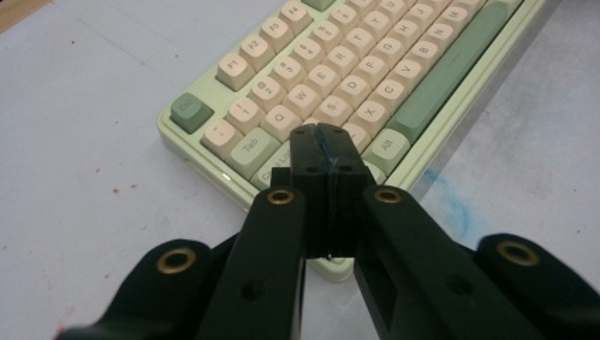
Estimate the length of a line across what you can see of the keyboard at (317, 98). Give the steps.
True size ≈ 20.0 cm
Edge pixels: (158, 118), (490, 77)
Size in the image = √((490 - 158)² + (118 - 77)²) = 335 px
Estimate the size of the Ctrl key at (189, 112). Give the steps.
True size ≈ 2.0 cm
Edge pixels: (176, 99), (201, 124)
Size in the image = √((201 - 176)² + (124 - 99)²) = 35 px
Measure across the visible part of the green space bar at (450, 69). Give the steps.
True size ≈ 1.7 cm
Edge pixels: (439, 60), (461, 78)
Size in the image = √((461 - 439)² + (78 - 60)²) = 28 px
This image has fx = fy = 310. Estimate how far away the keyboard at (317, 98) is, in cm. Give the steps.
Depth = focal length × true size / size in the image = 310 × 20.0 / 335 = 18.5 cm
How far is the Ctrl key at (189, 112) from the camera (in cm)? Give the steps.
Depth = focal length × true size / size in the image = 310 × 2.0 / 35 = 17.7 cm
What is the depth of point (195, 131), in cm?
17.7
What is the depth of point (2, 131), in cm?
23.1
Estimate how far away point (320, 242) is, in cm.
8.8
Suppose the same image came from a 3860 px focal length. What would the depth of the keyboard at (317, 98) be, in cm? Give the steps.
Depth = focal length × true size / size in the image = 3860 × 20.0 / 335 = 230.4 cm
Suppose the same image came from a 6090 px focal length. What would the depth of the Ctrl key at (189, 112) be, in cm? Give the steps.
Depth = focal length × true size / size in the image = 6090 × 2.0 / 35 = 348.0 cm
